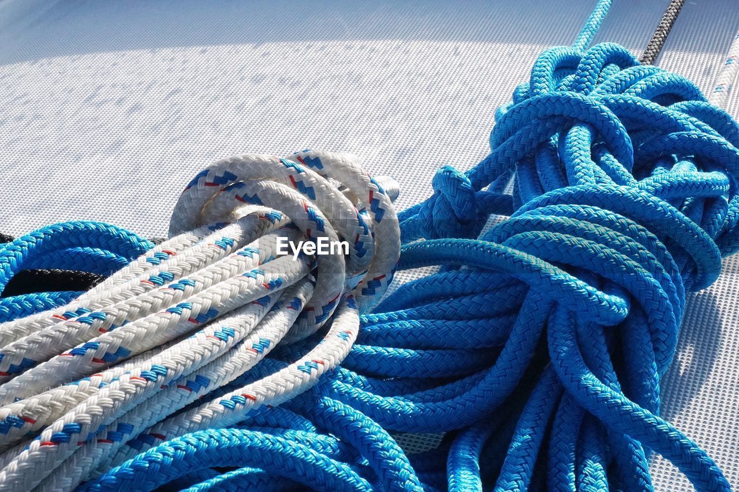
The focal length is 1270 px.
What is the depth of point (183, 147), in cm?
78.0
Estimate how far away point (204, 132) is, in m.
0.793
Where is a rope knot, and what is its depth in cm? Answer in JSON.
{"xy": [451, 206], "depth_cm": 62.7}
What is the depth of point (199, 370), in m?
0.509
